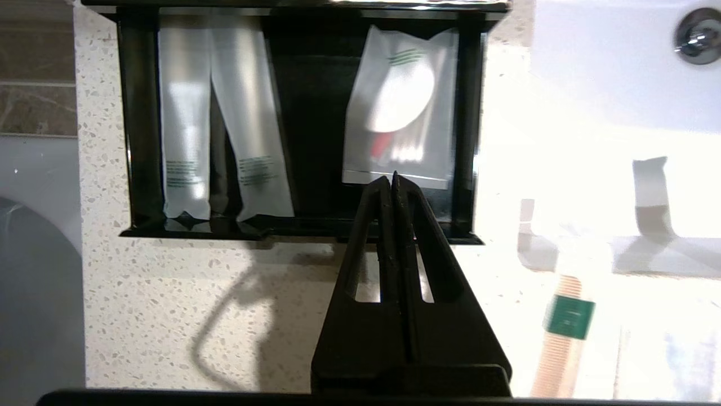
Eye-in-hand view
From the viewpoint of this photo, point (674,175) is 0.266 metres away.
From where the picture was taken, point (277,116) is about 0.246 metres away.
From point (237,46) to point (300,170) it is 0.086 metres.
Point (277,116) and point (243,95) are 0.025 metres apart.
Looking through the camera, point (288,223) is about 0.244 metres away.
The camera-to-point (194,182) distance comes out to 0.244 metres.
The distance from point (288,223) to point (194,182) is 0.068 metres.
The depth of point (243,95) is 0.235 metres.
